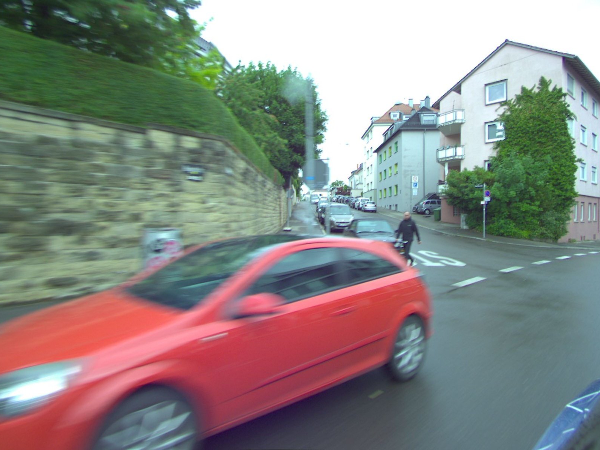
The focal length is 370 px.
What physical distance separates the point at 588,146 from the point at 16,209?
37.3 metres

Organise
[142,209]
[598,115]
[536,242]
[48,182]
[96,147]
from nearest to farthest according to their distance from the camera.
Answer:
[48,182]
[96,147]
[142,209]
[536,242]
[598,115]

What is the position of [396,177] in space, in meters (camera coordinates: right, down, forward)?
(12.99, -6.25, 51.50)

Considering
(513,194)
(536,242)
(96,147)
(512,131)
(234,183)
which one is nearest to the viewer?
(96,147)

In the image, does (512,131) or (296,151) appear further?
(296,151)

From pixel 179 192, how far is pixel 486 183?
22.3 meters

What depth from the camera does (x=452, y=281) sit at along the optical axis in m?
9.15

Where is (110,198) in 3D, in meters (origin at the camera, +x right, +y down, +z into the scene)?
(-3.31, -0.45, 6.32)

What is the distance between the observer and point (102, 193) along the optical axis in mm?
6239

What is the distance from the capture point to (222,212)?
7.83m

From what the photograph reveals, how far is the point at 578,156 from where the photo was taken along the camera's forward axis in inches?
1014

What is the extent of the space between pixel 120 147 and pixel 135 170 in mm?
446

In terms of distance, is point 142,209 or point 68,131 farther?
point 142,209

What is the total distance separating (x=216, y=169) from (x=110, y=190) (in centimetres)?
218

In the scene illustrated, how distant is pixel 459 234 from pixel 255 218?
17.9 metres

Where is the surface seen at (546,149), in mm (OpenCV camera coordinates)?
(16786, -4973, 26377)

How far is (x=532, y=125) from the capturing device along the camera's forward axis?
27.0 meters

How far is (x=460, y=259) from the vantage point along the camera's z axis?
12894mm

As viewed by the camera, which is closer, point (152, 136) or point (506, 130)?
point (152, 136)

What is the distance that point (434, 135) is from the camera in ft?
156

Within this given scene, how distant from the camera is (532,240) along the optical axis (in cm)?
2366

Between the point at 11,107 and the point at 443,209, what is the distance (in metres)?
34.8

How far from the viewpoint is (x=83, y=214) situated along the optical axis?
602cm
